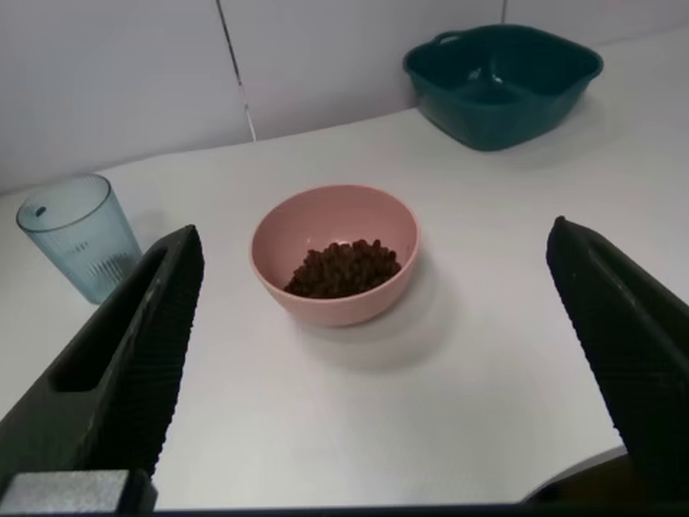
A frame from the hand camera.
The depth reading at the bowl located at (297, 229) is 45.3 cm.
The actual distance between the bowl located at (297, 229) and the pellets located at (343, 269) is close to 6.9 cm.
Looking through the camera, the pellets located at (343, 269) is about 41.7 cm away.
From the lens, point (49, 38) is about 53.6 cm away.
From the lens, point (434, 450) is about 33.2 cm away.
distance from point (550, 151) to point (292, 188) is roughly 31.8 cm
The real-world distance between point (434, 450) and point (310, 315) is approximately 13.7 cm.
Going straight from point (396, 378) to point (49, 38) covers 55.2 cm.
